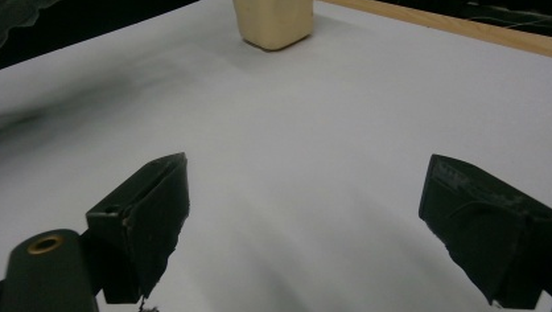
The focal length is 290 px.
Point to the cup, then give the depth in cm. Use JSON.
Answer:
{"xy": [274, 20], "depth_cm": 33.5}

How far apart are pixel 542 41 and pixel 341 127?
307 mm

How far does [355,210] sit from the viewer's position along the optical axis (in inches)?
7.61

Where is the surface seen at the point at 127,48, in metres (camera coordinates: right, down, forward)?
(-0.225, -0.163, 0.431)

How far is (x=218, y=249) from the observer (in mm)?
185

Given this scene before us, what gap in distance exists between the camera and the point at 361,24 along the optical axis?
0.397 m

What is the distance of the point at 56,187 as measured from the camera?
242 mm

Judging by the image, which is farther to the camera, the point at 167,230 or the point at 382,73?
the point at 382,73

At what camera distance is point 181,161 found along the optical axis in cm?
8.5

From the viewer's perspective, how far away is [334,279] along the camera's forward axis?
164mm

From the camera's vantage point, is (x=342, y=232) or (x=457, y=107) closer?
(x=342, y=232)

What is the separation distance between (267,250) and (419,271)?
89mm

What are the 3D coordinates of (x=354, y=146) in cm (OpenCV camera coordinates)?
(6.4, -0.8, 23.5)

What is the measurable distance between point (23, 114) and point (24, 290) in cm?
38.7

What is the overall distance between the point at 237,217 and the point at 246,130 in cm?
9.3

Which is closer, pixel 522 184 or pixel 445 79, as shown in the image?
pixel 522 184

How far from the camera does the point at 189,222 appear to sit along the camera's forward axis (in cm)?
20.2

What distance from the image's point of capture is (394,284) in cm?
15.8
